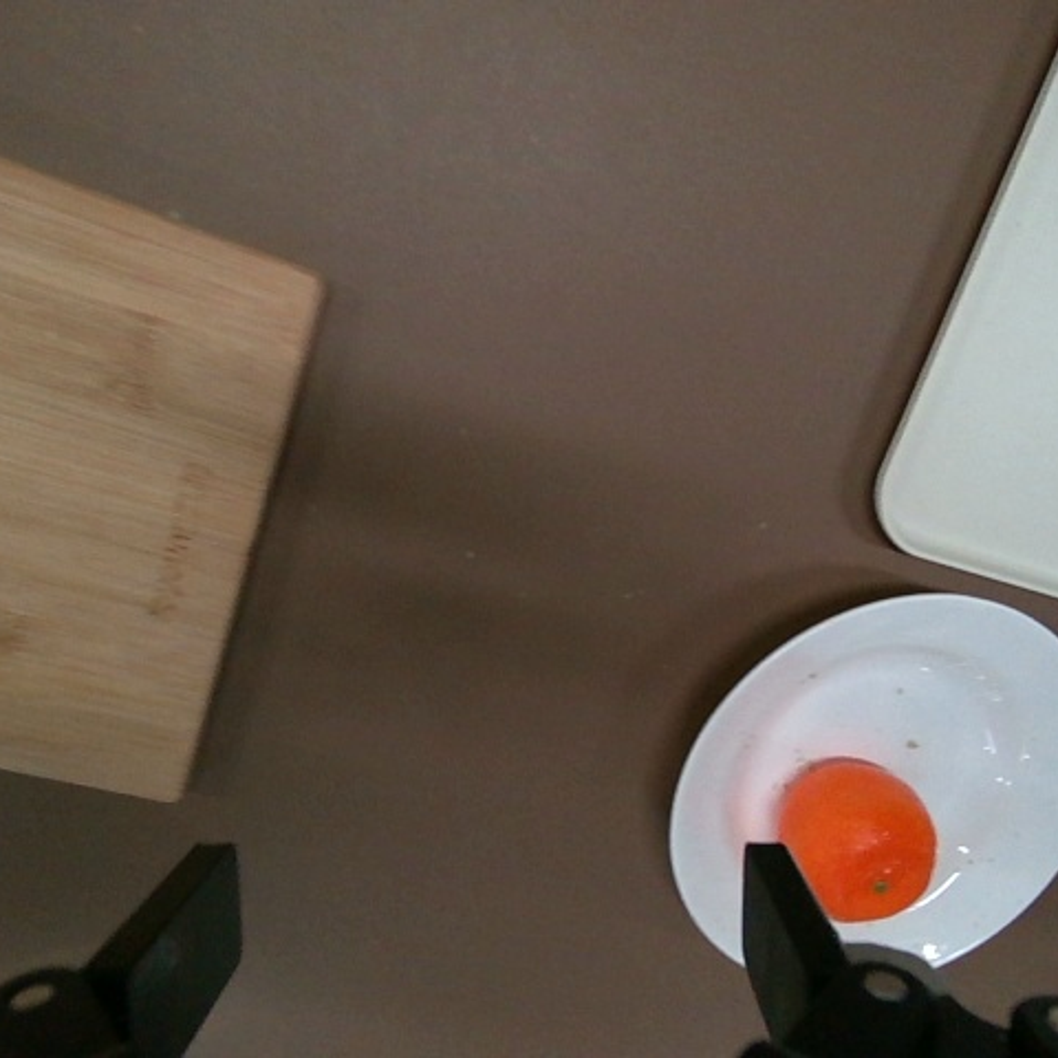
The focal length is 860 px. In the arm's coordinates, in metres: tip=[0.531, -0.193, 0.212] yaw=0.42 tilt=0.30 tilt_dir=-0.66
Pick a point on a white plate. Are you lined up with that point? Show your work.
White plate: at (944, 688)
Where the gripper would land: (448, 512)
Gap right in the image ≈ 0.246 m
Gap up in the image ≈ -0.111 m
Image right, in the arm's axes = (cos(yaw), sin(yaw)) = (cos(0.42), sin(0.42)) = (0.913, 0.408)
Image up, in the arm's axes = (-sin(yaw), cos(yaw)) = (-0.408, 0.913)
Move = gap right · image right + gap up · image up = 0.246 · (0.913, 0.408) + (-0.111) · (-0.408, 0.913) = (0.270, -0.001) m
Target = tip + move = (0.531, -0.193) + (0.270, -0.001) = (0.801, -0.194) m
Distance to move = √(0.270² + (-0.001)²) = 0.270 m
Lined up (within 0.02 m)? 0.270 ≥ 0.02, so no
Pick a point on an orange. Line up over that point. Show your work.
Orange: at (856, 827)
Where the gripper would land: (448, 512)
Gap right in the image ≈ 0.180 m
Gap up in the image ≈ -0.153 m
Image right, in the arm's axes = (cos(yaw), sin(yaw)) = (cos(0.42), sin(0.42)) = (0.913, 0.408)
Image up, in the arm's axes = (-sin(yaw), cos(yaw)) = (-0.408, 0.913)
Move = gap right · image right + gap up · image up = 0.180 · (0.913, 0.408) + (-0.153) · (-0.408, 0.913) = (0.227, -0.066) m
Target = tip + move = (0.531, -0.193) + (0.227, -0.066) = (0.758, -0.259) m
Distance to move = √(0.227² + (-0.066)²) = 0.236 m
Lined up before moving (within 0.02 m)? 0.236 ≥ 0.02, so no
